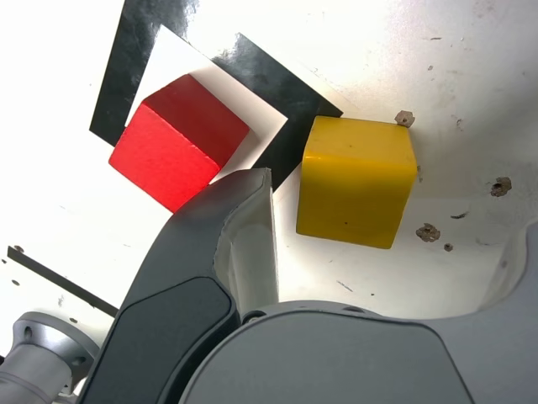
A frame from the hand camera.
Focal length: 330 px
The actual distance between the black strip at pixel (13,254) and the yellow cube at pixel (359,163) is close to 12.6 inches.
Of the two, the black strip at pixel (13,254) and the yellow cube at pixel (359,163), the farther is the black strip.
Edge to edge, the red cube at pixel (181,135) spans 1.5 inches.
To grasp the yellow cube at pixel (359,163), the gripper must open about 1.5 inches.
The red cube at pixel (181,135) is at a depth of 5.0 inches.
